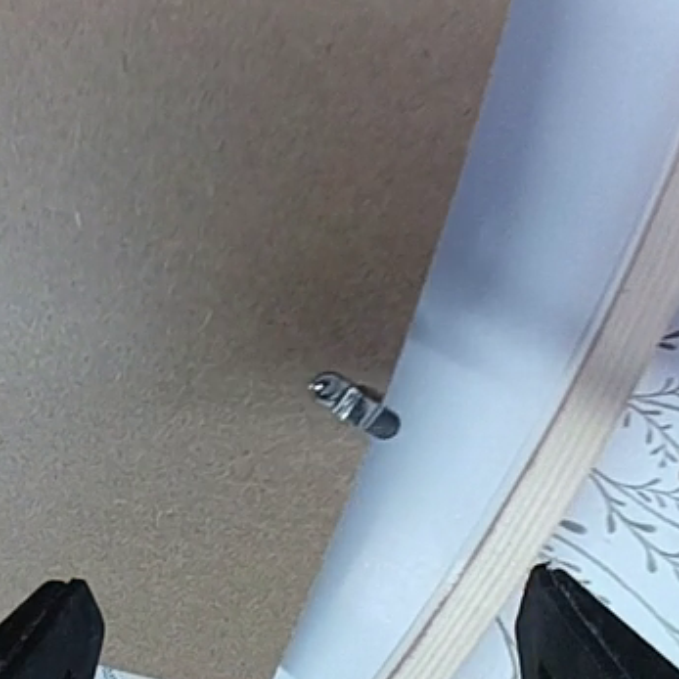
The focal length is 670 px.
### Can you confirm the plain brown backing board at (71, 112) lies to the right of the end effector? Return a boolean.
false

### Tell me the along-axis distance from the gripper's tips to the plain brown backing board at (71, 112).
Something like 6.9 cm.

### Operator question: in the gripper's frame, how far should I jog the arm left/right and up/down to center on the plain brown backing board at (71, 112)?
The gripper should go 4.7 cm to the left and 6.2 cm up.

